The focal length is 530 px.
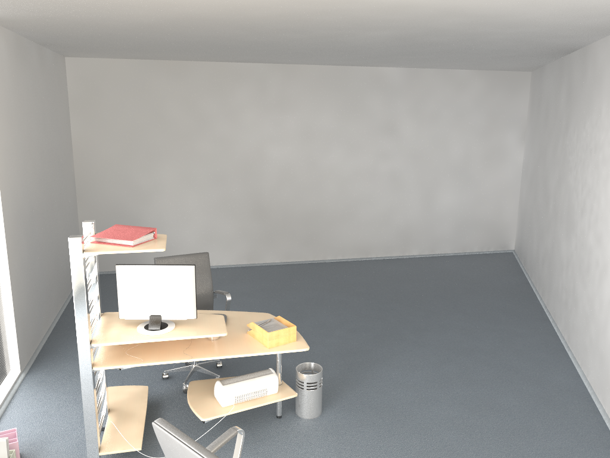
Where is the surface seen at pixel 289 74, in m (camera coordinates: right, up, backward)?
(-0.23, 2.24, -7.67)

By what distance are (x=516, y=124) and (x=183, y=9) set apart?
6.59 meters

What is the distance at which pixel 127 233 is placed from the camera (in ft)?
11.1

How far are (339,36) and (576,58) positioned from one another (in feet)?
9.04

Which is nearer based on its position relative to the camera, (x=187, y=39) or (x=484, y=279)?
(x=187, y=39)

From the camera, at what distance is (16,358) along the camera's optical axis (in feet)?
15.1

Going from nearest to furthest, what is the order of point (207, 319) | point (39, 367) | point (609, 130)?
1. point (207, 319)
2. point (609, 130)
3. point (39, 367)

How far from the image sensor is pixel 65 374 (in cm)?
470

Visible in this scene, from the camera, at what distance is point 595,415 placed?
13.6 feet

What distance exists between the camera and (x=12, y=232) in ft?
15.0

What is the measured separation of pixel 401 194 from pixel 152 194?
384cm

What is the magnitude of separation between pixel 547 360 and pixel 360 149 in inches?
166

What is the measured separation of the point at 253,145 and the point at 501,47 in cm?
365

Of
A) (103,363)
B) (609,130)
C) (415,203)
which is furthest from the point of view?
(415,203)

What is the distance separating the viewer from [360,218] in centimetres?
838

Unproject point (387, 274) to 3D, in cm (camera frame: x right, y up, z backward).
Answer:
(122, -66, -778)

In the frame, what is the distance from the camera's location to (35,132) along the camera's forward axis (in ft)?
17.8

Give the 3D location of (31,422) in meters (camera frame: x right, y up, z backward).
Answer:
(-2.06, -1.46, -3.98)

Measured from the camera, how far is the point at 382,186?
835cm

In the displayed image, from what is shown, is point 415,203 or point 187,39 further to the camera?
point 415,203

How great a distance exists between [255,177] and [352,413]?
4.48m

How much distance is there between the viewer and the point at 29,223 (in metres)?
5.08

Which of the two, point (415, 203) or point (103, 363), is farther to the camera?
point (415, 203)
